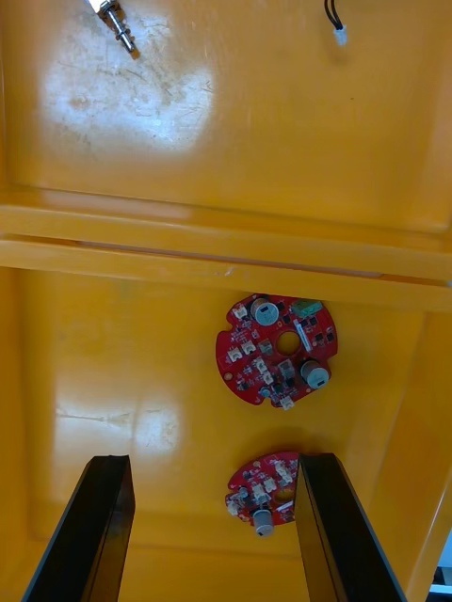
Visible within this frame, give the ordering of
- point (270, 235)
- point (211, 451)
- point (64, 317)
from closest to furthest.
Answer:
1. point (270, 235)
2. point (64, 317)
3. point (211, 451)

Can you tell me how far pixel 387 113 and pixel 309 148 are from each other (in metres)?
0.053

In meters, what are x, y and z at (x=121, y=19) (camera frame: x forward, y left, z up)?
(0.215, 0.056, 0.161)

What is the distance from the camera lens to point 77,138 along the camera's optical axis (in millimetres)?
235

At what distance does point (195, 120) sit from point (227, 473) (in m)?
0.275

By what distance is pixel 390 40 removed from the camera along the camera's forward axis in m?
0.220

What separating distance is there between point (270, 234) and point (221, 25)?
134mm

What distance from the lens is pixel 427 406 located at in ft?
0.861

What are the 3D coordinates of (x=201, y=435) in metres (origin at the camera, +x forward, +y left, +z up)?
(0.300, 0.012, -0.117)

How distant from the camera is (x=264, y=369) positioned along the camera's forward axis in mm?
266

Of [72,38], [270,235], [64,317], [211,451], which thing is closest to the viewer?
[270,235]

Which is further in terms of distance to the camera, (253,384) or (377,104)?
(253,384)

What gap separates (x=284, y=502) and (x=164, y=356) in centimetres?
16.9

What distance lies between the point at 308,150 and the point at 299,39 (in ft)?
0.209

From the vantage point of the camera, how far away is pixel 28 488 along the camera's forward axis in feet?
1.035

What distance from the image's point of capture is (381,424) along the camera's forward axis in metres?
0.300

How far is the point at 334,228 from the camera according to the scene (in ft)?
0.797

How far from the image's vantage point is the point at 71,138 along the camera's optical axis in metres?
0.235

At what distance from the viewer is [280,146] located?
237mm

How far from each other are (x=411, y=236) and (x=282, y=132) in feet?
0.359

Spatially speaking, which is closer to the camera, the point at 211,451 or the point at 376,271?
the point at 376,271

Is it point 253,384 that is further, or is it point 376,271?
point 253,384

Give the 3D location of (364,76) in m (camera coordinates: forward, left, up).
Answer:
(0.225, -0.091, 0.133)
